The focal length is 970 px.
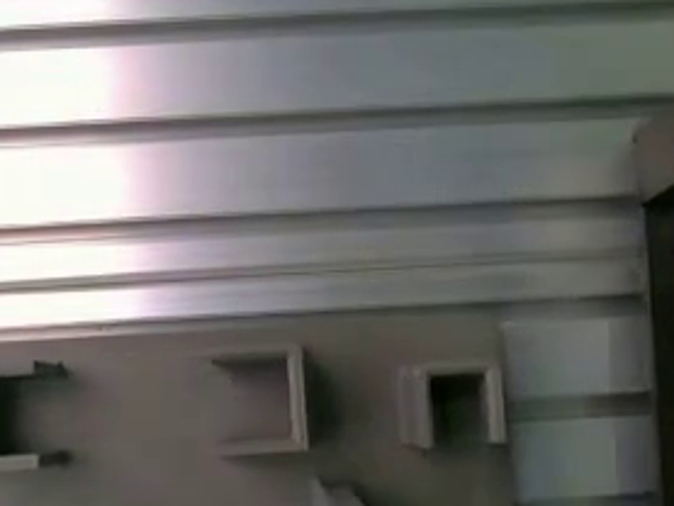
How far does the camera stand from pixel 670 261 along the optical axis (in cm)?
37.1

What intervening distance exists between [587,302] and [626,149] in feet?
0.21

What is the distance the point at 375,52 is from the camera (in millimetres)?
398

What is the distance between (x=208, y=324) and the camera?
1.246 ft

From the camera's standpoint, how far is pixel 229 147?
1.281ft

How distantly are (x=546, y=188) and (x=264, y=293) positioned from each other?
120mm

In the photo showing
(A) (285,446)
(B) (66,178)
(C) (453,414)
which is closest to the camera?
(A) (285,446)

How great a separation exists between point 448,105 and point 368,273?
0.245 feet

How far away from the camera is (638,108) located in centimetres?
39.9

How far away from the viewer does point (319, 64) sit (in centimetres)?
39.6

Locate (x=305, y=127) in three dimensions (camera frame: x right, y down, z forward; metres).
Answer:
(-0.013, -0.049, 0.394)

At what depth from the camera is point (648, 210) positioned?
0.38 meters

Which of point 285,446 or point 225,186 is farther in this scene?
point 225,186

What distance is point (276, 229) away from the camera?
0.39m

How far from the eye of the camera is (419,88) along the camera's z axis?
0.40m

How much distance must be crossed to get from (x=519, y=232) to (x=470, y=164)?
0.109ft

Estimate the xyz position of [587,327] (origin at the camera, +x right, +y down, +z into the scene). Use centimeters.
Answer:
(10.0, 3.0, 38.5)

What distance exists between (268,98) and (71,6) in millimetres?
87

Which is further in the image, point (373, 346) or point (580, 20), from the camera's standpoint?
point (580, 20)

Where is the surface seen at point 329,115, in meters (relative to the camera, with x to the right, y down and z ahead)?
(-0.003, -0.054, 0.394)

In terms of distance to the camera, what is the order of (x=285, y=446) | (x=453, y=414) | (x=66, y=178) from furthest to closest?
1. (x=66, y=178)
2. (x=453, y=414)
3. (x=285, y=446)

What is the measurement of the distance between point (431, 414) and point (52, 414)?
5.79 inches
